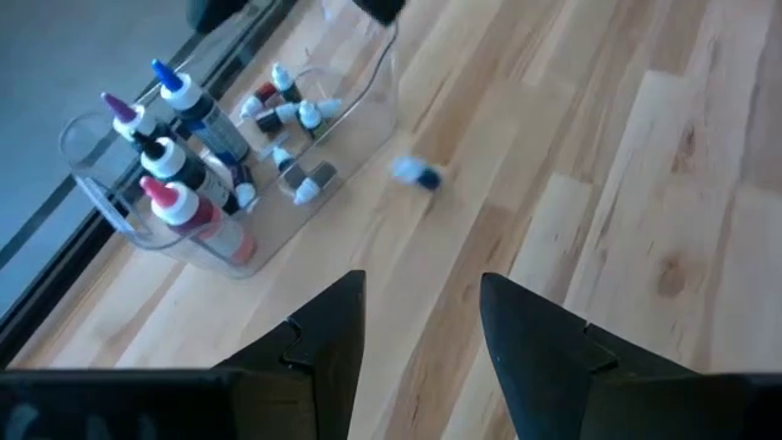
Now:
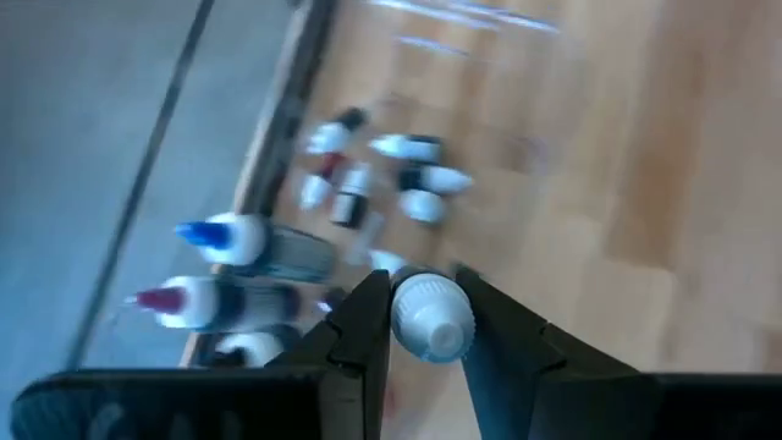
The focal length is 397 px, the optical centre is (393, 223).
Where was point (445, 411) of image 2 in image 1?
[288, 247]
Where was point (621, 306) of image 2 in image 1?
[411, 198]
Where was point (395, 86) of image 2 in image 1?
[323, 64]
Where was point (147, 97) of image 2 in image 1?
[134, 85]
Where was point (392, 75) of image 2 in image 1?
[323, 58]
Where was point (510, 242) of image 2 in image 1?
[360, 158]
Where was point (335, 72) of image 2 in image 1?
[288, 49]
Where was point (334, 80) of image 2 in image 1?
[286, 53]
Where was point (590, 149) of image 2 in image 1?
[421, 117]
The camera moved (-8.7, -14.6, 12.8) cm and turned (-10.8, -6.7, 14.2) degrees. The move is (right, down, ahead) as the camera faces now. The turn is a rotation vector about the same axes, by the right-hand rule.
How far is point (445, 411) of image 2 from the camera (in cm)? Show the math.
Match in image 1: (288, 247)
Lens distortion: small
With the camera's turn undone = (288, 247) rotated by (10.8, 6.7, -14.2) degrees = (336, 192)
Parallax in y = 192 - 411 = -219 px
Pixels from centre = 192 - 223 = -31 px
Depth = (focal length * move down - pixels from centre * move ahead) / parallax = (397 * (-14.6) - (-31) * 12.8) / (-219) = (-5796.2 - (-396.8)) / (-219) = -5399.4 / (-219) = 24.7 cm
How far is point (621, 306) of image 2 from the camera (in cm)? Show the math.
Match in image 1: (411, 198)
Lens distortion: small
With the camera's turn undone = (411, 198) rotated by (10.8, 6.7, -14.2) degrees = (442, 111)
Parallax in y = 111 - 306 = -195 px
Pixels from centre = 111 - 223 = -112 px
Depth = (focal length * move down - pixels from centre * move ahead) / parallax = (397 * (-14.6) - (-112) * 12.8) / (-195) = (-5796.2 - (-1433.6)) / (-195) = -4362.6 / (-195) = 22.4 cm
